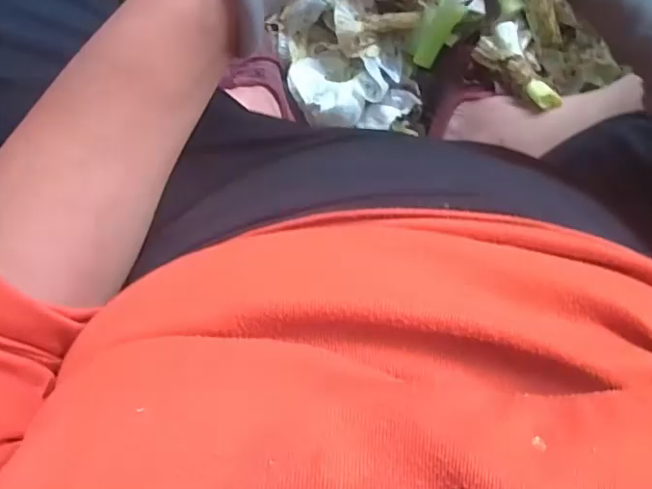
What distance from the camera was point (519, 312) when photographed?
6.88 inches

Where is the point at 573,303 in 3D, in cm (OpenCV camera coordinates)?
(8.0, 1.9, 18.0)

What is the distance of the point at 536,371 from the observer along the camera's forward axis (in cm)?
15.6

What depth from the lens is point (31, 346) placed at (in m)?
0.218

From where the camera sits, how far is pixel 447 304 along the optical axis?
174mm

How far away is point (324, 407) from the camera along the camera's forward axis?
137mm

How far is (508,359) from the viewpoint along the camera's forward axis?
0.158 metres

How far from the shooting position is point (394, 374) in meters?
0.148

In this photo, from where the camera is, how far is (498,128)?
0.465 meters

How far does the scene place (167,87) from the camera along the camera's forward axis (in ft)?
0.745
